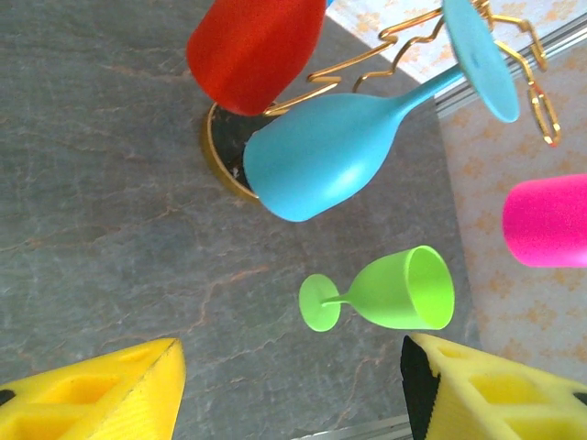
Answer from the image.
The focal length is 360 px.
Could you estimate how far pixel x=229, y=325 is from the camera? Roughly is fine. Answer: Approximately 39 centimeters
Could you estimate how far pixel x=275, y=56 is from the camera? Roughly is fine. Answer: Approximately 24 centimeters
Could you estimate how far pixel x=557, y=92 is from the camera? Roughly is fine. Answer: Approximately 76 centimeters
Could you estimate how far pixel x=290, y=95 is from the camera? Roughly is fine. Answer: Approximately 56 centimeters
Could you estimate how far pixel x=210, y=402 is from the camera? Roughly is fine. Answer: Approximately 36 centimeters
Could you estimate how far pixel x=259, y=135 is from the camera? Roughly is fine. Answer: Approximately 28 centimeters
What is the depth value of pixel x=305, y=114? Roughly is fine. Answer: Approximately 25 centimeters
